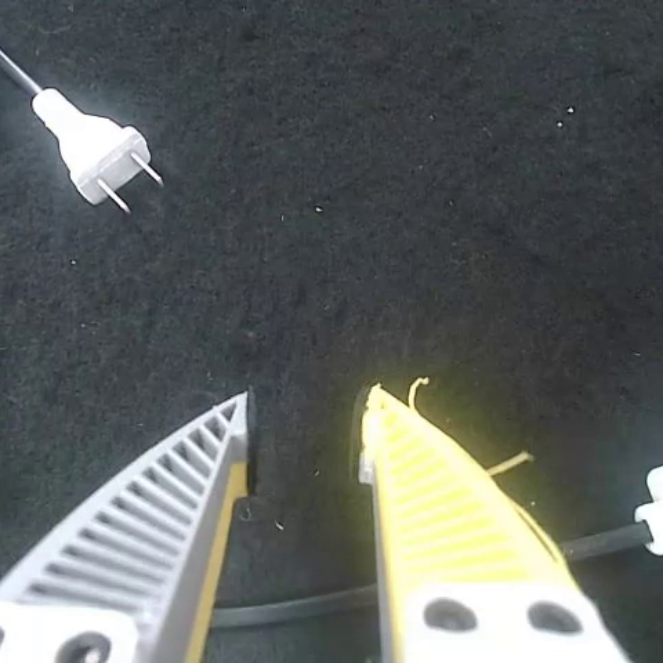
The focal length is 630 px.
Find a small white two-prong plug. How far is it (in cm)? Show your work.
Location: (104, 155)
Edge pixels: (66, 162), (131, 127)
Size in the image = √((131 - 66)² + (162 - 127)²) = 74 px
Real size ≈ 2.2 cm
Distance = focal length × real size / size in the image = 630 × 2.2 / 74 = 18.7 cm
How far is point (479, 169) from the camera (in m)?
0.21
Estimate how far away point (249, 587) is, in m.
0.16
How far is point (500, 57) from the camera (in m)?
0.23
